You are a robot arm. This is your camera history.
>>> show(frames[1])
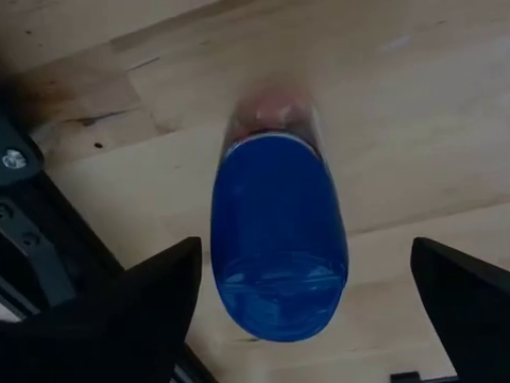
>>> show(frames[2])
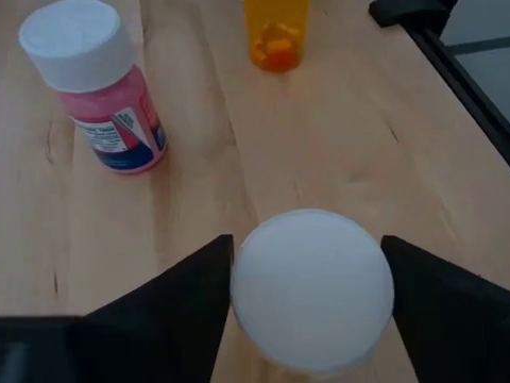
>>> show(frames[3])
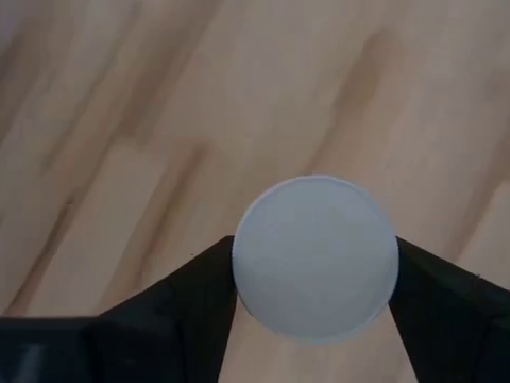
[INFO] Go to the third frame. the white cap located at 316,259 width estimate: 4.3 cm.
